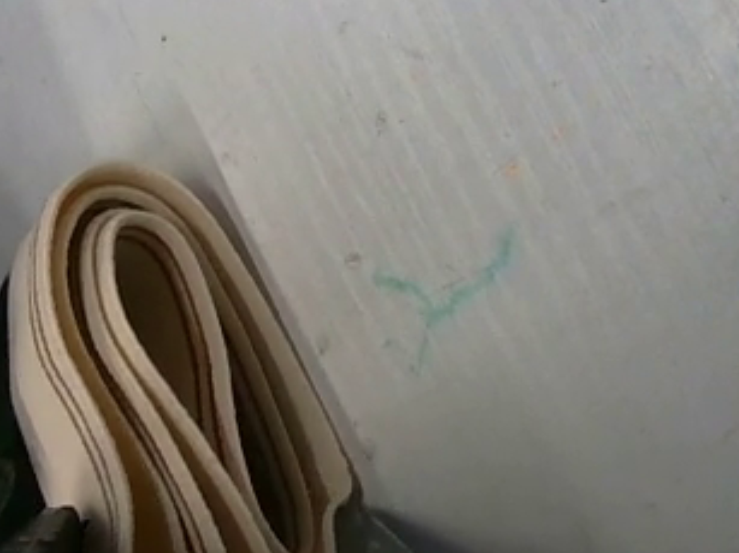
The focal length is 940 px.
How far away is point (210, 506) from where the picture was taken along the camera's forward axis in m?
0.134

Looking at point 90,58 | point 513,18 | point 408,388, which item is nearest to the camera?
point 513,18

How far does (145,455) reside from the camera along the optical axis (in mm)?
134

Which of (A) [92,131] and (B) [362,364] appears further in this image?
(A) [92,131]

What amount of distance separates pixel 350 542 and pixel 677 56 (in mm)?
75

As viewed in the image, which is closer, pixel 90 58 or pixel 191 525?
pixel 191 525

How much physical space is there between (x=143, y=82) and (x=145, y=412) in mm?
60

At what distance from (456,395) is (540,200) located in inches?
1.19

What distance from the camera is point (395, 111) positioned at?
0.423ft

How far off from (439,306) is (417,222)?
0.012 meters

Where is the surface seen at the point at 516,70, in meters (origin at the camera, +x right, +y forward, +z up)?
(0.017, 0.117, 0.024)

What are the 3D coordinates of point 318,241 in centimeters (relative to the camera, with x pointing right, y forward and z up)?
(-0.8, 14.2, 0.5)

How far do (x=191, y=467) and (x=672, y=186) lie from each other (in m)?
0.075

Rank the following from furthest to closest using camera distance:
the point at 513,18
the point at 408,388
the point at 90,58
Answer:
the point at 90,58, the point at 408,388, the point at 513,18

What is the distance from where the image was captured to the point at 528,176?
0.388ft

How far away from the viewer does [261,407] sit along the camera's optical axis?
14.5cm

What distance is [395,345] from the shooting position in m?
0.137

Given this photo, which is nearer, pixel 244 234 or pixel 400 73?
pixel 400 73

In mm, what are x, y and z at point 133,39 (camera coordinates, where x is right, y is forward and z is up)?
(-40, 161, 40)

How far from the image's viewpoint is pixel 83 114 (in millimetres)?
175

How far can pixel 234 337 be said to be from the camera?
0.481 ft

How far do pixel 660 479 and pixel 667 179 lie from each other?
36 mm

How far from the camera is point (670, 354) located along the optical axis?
0.363 ft
